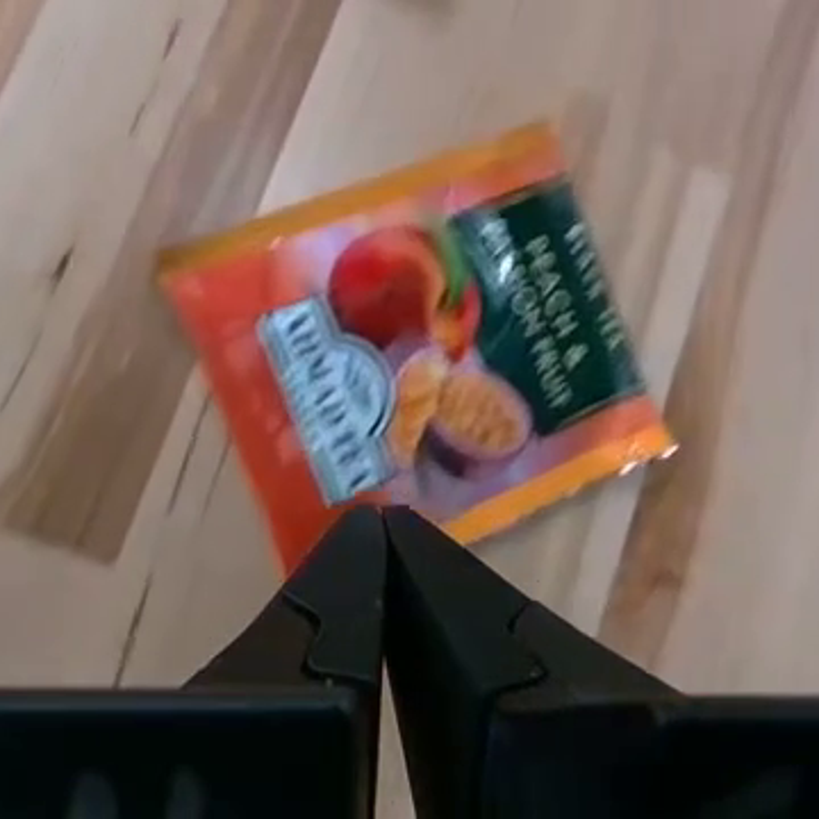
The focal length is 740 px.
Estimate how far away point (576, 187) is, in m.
0.141
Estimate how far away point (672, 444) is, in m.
0.143
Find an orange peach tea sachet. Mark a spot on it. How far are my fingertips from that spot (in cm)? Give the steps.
Where the fingertips would meet: pixel (392, 545), depth ≈ 11.0 cm
Orange peach tea sachet: pixel (401, 319), depth ≈ 12.7 cm
Forward = object depth − fingertip depth = 12.7 − 11.0 = 1.7 cm
Right of the fingertips ≈ 0.3 cm
Down from the fingertips ≈ -3.6 cm
Straight-line distance = √(forward² + right² + down²) = √(1.7² + 0.3² + (-3.6)²) = 4.0 cm
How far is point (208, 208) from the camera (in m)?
0.122
